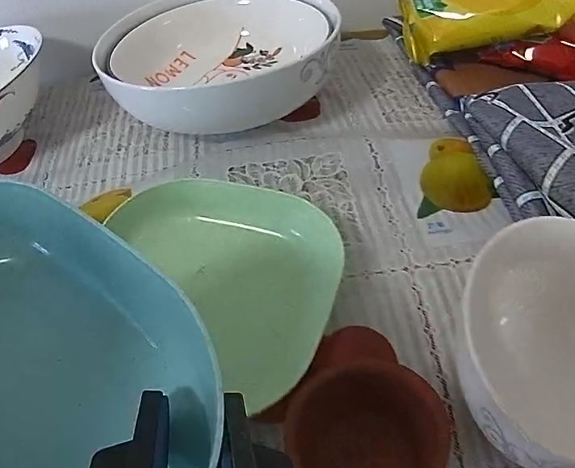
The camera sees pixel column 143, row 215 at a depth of 12 in.
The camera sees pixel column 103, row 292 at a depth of 5 in.
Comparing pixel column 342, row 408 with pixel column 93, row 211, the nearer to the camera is pixel column 342, row 408.
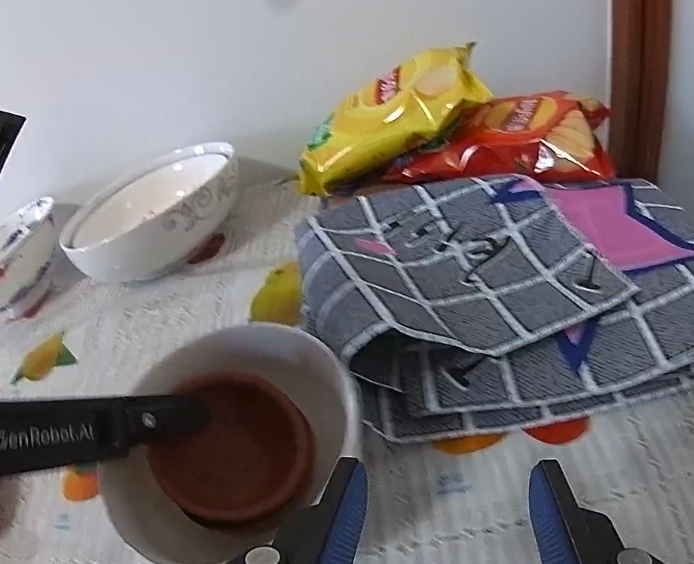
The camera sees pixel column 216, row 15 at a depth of 17 in.
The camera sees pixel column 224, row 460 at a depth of 7 in.
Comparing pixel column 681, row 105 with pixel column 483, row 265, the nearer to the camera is pixel column 483, row 265.
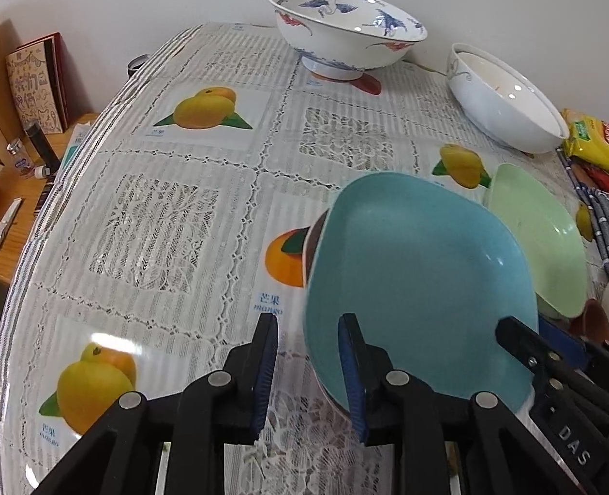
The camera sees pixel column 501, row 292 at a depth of 6 in.
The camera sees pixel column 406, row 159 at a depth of 10 in.
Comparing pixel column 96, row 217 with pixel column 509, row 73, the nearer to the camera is pixel column 96, row 217.
